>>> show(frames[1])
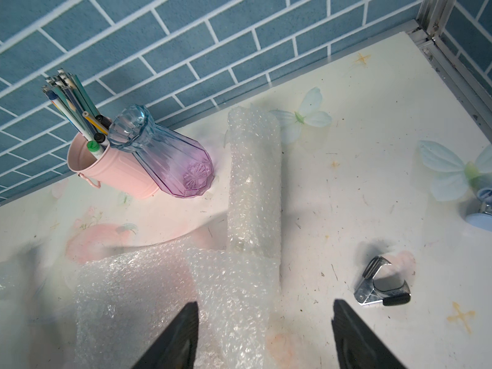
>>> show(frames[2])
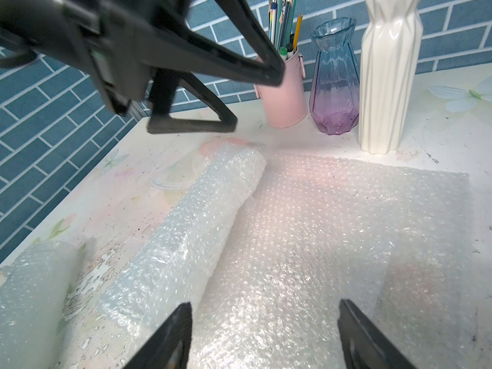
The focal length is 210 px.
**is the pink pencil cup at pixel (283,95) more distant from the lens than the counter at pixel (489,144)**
Yes.

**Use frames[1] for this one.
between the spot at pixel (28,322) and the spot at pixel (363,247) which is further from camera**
The spot at pixel (28,322).

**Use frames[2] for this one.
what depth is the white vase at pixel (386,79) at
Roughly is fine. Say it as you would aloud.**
Two hundred thirty-seven millimetres.

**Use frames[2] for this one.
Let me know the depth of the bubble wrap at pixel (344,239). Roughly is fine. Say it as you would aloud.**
Two hundred forty-seven millimetres.

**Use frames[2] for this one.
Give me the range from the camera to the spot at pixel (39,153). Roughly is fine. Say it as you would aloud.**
Six hundred seventeen millimetres.

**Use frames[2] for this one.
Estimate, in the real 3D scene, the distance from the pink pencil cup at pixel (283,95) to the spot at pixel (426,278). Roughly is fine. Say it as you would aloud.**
Three hundred thirty-nine millimetres.

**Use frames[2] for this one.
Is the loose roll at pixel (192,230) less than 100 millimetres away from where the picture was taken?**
No.

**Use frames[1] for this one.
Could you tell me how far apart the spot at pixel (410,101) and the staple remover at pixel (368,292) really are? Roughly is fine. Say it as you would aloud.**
Two hundred seventy millimetres.

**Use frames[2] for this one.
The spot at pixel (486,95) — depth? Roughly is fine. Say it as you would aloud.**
Three hundred nine millimetres.

